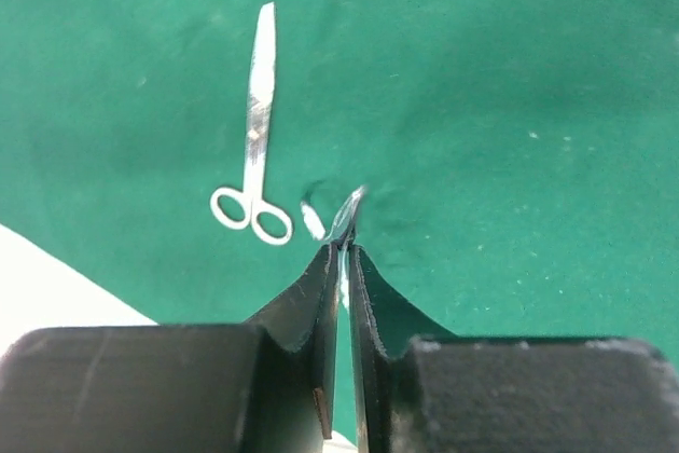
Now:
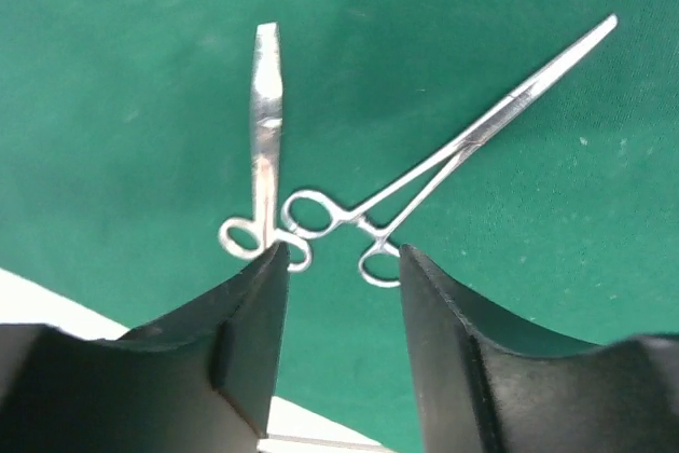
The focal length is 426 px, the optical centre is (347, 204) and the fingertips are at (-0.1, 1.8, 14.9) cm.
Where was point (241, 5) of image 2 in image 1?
out of view
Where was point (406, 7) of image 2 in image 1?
out of view
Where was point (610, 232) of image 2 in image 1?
[557, 227]
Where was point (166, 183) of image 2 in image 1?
[167, 148]
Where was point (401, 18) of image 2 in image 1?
[381, 9]
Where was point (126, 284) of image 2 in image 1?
[119, 248]
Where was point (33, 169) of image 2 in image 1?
[48, 128]
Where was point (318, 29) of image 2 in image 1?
[309, 13]
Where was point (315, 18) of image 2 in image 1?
[307, 4]
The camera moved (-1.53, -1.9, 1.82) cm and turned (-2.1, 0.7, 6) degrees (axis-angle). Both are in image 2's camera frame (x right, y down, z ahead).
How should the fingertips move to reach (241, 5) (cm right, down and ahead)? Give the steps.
In image 1: out of view, so can't triangulate
Depth ≈ 15.3 cm
Right of the camera = (x - centre x) * depth / focal length = (241 - 347) * 15.3 / 426 = -3.8 cm
Down from the camera = (y - centre y) * depth / focal length = (5 - 204) * 15.3 / 426 = -7.1 cm
Offset = (right, down, depth) - fingertips = (-3.8, -7.1, 15.3) - (-0.1, 1.8, 14.9) = (-3.7, -8.9, 0.4) cm
Between the fingers? no
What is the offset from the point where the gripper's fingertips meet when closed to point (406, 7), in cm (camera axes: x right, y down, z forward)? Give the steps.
In image 1: out of view, so can't triangulate
Depth ≈ 13.8 cm
Right of the camera = (x - centre x) * depth / focal length = (406 - 347) * 13.8 / 426 = 1.9 cm
Down from the camera = (y - centre y) * depth / focal length = (7 - 204) * 13.8 / 426 = -6.4 cm
Offset = (right, down, depth) - fingertips = (1.9, -6.4, 13.8) - (-0.1, 1.8, 14.9) = (2.0, -8.2, -1.1) cm
Between the fingers? no
